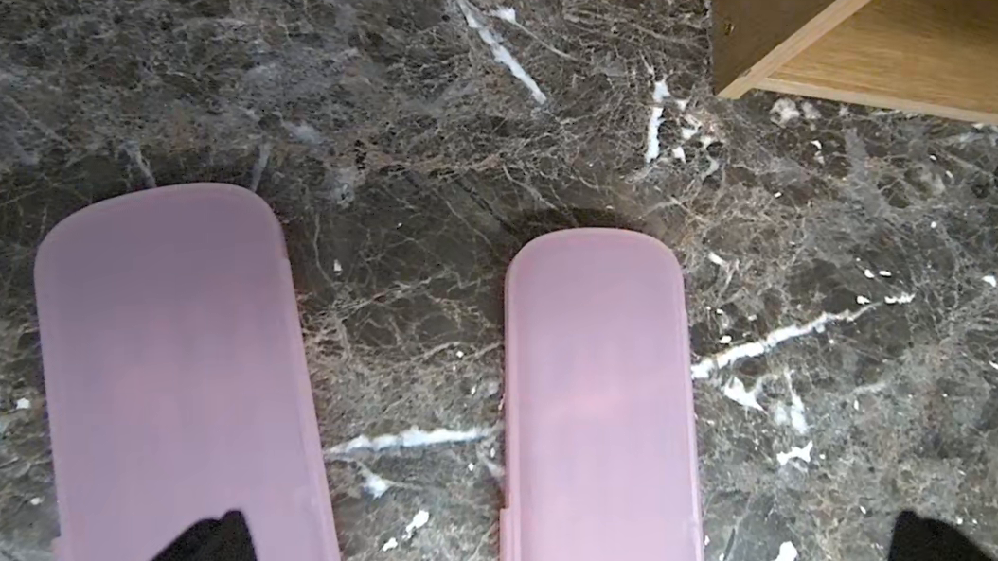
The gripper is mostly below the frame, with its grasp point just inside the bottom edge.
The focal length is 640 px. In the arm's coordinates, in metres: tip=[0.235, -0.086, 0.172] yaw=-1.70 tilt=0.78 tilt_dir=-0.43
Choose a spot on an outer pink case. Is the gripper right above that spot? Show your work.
Outer pink case: pixel (601, 538)
Where the gripper would land: (463, 443)
Gap right in the picture ≈ 0.049 m
Gap up in the picture ≈ -0.030 m
Picture right, in the arm's axes = (cos(yaw), sin(yaw)) = (cos(-1.70), sin(-1.70)) = (-0.129, -0.992)
Picture up, in the arm's axes = (-sin(yaw), cos(yaw)) = (0.992, -0.129)
Move = gap right · picture right + gap up · picture up = 0.049 · (-0.129, -0.992) + (-0.030) · (0.992, -0.129) = (-0.036, -0.045) m
Goal = tip + move = (0.235, -0.086) + (-0.036, -0.045) = (0.199, -0.131) m
Distance to move = √((-0.036)² + (-0.045)²) = 0.058 m
Lined up (within 0.02 m)? 0.058 ≥ 0.02, so no
